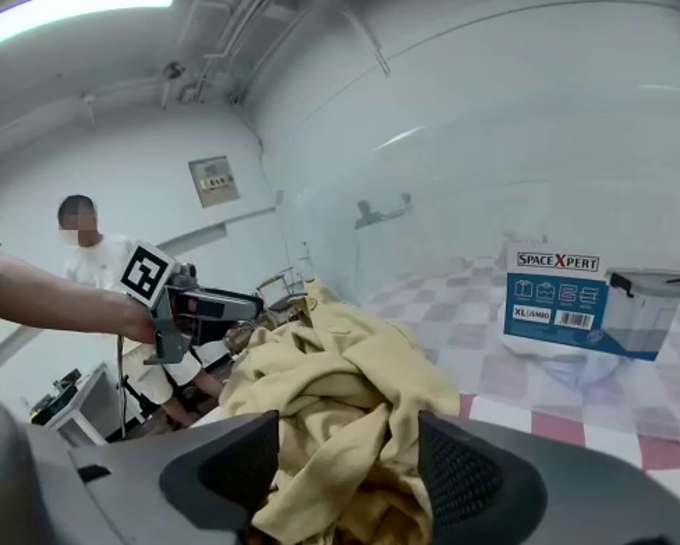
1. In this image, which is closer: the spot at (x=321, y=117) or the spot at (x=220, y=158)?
the spot at (x=321, y=117)
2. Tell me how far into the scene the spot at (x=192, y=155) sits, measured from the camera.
1.95 m
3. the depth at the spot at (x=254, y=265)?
2.44 m
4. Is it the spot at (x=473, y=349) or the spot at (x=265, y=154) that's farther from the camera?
the spot at (x=265, y=154)
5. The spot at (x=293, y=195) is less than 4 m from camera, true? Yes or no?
yes
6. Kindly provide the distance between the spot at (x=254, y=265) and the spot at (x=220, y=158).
1.31 m
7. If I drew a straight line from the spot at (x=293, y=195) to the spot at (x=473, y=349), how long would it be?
2.42 m
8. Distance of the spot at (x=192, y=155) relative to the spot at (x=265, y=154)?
0.83 m
